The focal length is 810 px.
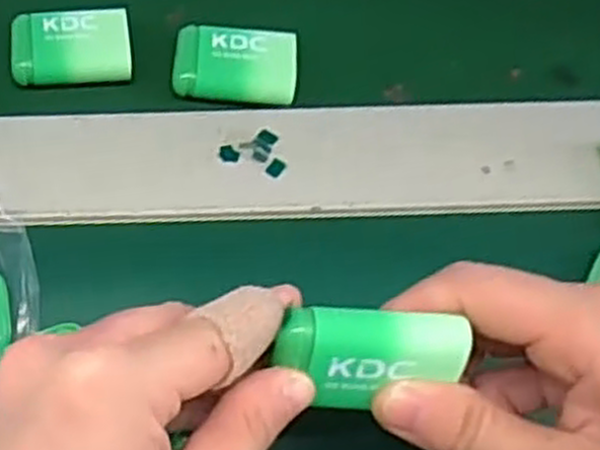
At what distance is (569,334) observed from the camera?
0.728 feet

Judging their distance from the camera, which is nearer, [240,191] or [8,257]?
[8,257]

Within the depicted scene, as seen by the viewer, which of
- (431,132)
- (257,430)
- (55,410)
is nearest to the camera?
(55,410)

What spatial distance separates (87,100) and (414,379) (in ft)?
0.627

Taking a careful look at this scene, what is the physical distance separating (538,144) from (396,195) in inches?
2.59

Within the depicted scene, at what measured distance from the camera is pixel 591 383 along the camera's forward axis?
0.222 meters

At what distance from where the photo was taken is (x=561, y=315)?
0.224 m

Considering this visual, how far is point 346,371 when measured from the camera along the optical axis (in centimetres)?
22.9

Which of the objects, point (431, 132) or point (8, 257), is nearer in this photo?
point (8, 257)

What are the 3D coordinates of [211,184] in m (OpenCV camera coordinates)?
(-0.037, -0.016, 0.330)

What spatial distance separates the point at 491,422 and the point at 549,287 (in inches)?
1.49

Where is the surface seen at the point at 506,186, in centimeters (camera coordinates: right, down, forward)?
(7.8, -1.4, 36.0)

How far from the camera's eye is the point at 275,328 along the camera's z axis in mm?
221

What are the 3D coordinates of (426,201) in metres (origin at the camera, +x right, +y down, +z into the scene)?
(0.047, -0.008, 0.351)

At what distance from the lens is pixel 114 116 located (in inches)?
13.36

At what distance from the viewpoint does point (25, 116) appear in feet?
1.080

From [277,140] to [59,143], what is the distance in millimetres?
90

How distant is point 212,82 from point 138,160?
0.150 ft

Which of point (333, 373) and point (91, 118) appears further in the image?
point (91, 118)

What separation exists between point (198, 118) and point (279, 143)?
3.5 cm

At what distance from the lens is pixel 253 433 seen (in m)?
0.210

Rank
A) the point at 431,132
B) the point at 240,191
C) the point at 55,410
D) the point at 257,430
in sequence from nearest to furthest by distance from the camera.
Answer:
the point at 55,410 → the point at 257,430 → the point at 240,191 → the point at 431,132

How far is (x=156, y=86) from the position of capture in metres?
0.351
